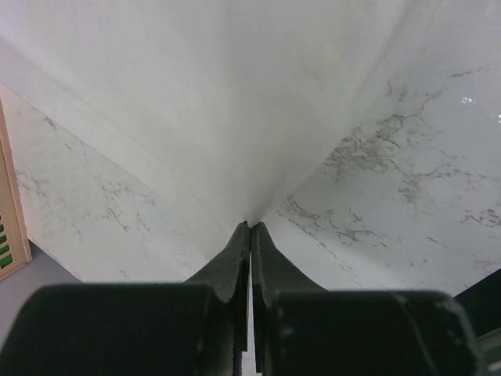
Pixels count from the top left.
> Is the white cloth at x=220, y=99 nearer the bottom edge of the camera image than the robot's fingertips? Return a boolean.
False
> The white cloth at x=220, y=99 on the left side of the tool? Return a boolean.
True
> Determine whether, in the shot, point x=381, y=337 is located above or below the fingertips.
Below
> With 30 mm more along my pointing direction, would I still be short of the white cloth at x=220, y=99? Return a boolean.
True
